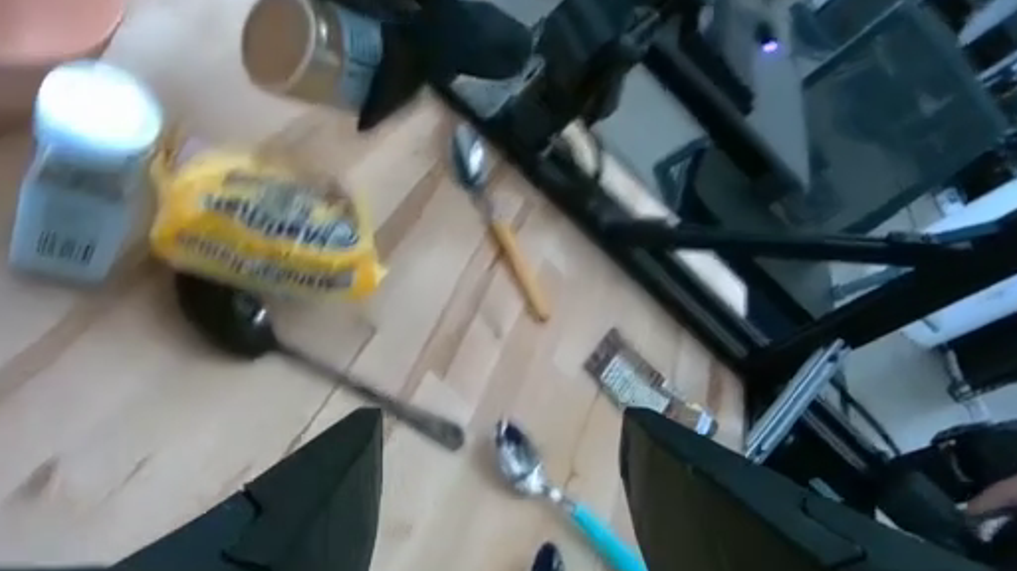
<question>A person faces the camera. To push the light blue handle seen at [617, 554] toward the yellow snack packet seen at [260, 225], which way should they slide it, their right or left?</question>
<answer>right</answer>
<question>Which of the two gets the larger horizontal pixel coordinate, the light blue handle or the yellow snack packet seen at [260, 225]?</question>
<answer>the light blue handle</answer>
